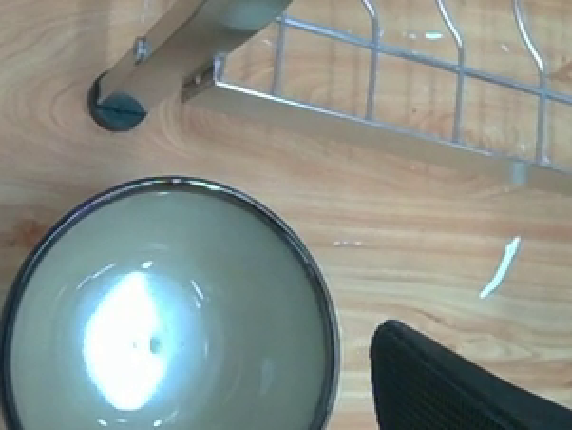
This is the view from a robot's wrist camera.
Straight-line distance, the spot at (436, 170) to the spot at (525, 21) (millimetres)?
My estimate is 86 millimeters.

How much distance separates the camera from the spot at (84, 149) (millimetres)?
Around 303 millimeters.

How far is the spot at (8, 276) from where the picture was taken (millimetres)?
I'd estimate 286 millimeters.

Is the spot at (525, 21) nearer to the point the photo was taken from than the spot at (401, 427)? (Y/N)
N.

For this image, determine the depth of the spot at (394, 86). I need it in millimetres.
About 367 millimeters.

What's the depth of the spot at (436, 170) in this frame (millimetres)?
Roughly 374 millimeters.

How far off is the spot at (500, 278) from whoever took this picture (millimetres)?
The depth is 384 millimeters.

